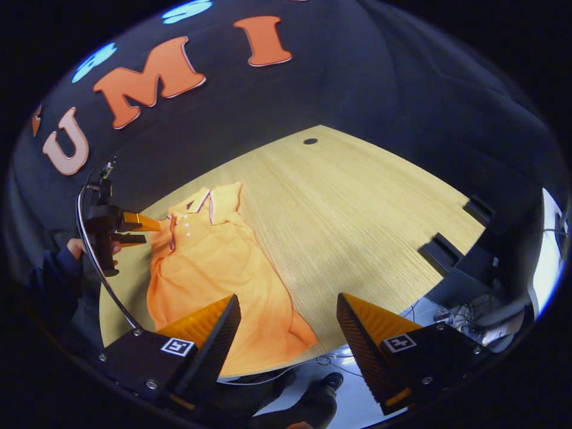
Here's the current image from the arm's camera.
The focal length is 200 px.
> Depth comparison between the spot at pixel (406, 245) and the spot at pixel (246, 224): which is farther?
The spot at pixel (246, 224).
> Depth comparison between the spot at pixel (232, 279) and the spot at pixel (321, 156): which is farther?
The spot at pixel (321, 156).
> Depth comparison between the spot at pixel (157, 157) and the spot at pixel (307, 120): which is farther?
The spot at pixel (307, 120).
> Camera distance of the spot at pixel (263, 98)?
Roughly 51.1 cm.
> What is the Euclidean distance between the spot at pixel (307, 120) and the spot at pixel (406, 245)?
Roughly 59.8 cm.
